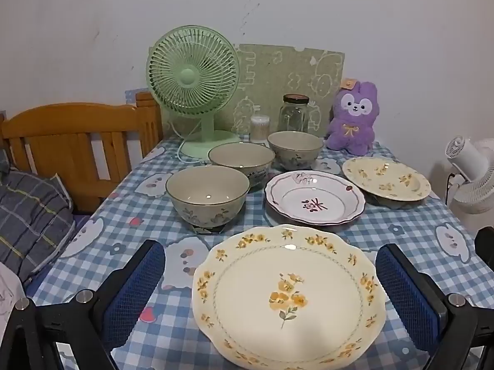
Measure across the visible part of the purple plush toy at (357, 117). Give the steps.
True span ~ 11.9 cm
Edges: (333, 112), (374, 121)
Span in the image = sqrt((374 - 333)**2 + (121 - 112)**2) = 42 px
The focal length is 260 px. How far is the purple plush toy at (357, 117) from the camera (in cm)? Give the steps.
Distance from the camera = focal length * true span / span in the image = 260 * 11.9 / 42 = 73.7 cm
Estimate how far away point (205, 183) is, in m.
0.417
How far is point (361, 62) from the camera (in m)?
0.704
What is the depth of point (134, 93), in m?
0.714
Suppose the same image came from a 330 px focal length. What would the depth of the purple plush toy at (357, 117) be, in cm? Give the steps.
Distance from the camera = focal length * true span / span in the image = 330 * 11.9 / 42 = 93.5 cm
